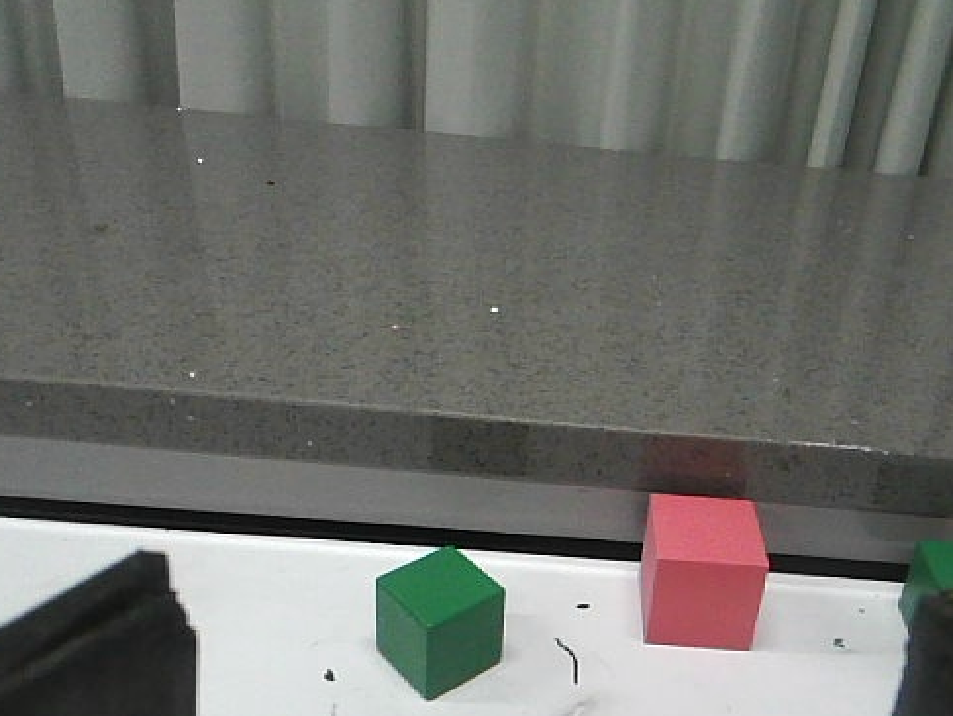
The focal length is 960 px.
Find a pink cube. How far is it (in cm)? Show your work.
Position in the image: (706, 565)
Edges: (699, 647), (709, 498)
Size in pixels = √((709 - 699)² + (647 - 498)²) = 149 px
Physical size ≈ 8.2 cm
Distance from the camera = focal length · physical size / size in pixels = 960 · 8.2 / 149 = 52.8 cm
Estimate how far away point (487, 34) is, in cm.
102.3
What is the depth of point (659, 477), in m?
0.561
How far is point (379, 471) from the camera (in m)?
0.567
